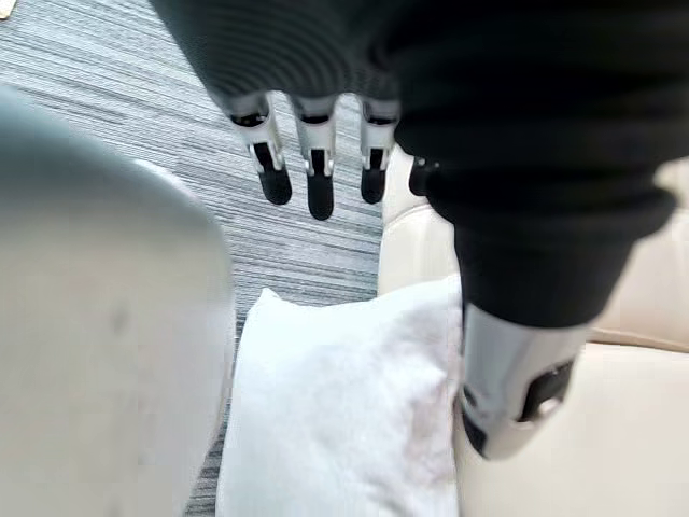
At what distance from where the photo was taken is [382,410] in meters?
0.321

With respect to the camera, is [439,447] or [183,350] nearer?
[183,350]

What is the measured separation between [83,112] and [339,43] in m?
0.724

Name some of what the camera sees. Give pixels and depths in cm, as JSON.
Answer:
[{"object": "white cushion", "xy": [345, 410], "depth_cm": 33.5}]

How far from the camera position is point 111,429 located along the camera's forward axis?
142 mm

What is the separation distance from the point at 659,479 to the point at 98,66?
0.983m

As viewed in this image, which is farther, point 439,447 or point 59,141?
point 439,447

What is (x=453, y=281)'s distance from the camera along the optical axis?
35.0cm

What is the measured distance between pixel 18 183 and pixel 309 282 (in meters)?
0.550

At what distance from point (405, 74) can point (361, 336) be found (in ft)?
1.041

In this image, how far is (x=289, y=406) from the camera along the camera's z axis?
0.387 m

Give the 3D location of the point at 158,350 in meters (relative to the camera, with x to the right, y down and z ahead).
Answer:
(-0.094, 0.040, 0.158)

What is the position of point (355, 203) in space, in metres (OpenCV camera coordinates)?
(0.001, -0.146, 0.733)

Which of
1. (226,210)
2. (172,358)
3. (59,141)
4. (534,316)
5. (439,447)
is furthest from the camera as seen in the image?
(226,210)

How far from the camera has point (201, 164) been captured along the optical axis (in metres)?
0.626

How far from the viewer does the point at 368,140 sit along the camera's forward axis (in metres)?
0.147

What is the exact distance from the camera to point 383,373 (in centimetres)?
33.1

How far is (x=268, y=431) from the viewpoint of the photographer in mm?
401
